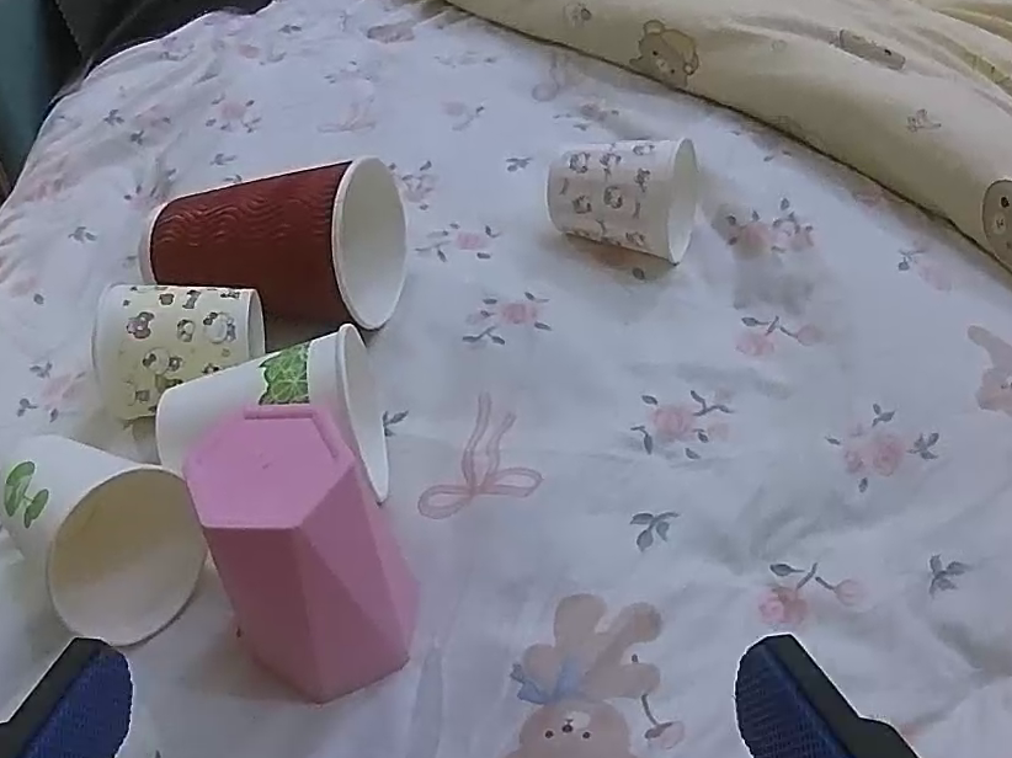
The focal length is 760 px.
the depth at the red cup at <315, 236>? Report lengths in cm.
33.6
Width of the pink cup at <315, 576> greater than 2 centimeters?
Yes
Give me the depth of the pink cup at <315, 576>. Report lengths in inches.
8.5
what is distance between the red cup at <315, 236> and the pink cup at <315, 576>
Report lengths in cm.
17.8
